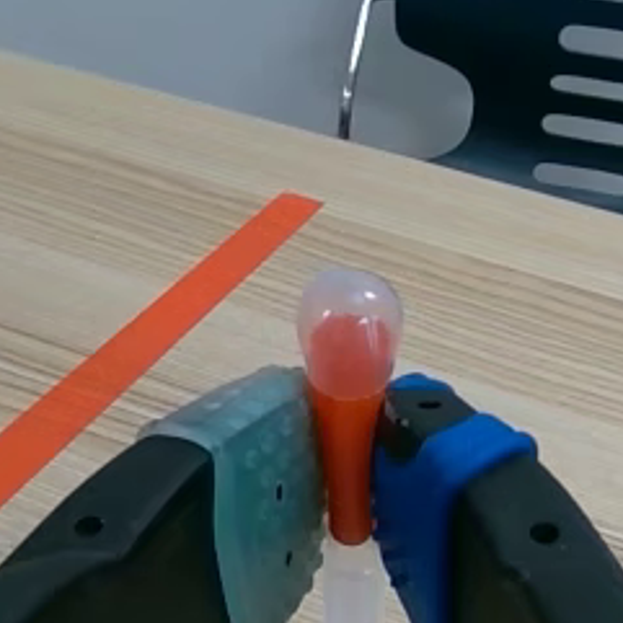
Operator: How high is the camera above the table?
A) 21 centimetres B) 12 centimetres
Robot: A
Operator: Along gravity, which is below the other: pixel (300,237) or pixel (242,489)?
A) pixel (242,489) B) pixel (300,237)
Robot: B
